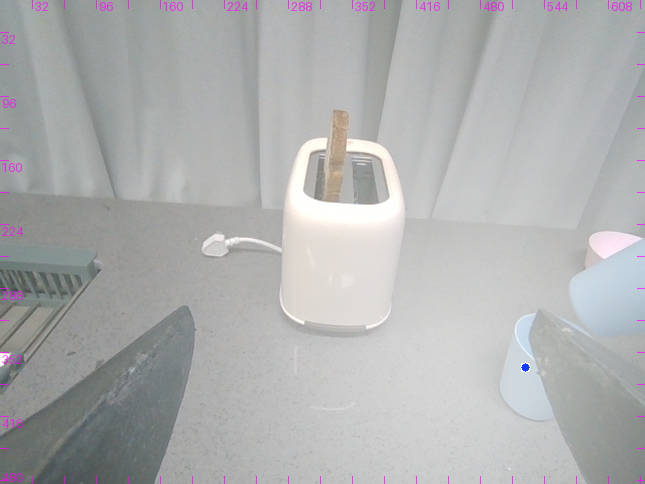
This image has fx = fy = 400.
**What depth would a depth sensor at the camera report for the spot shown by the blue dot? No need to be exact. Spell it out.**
Thirty-seven centimetres

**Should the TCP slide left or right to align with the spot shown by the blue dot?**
Right

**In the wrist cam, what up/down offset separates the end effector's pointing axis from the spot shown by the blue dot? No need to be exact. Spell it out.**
Down: twenty-one centimetres

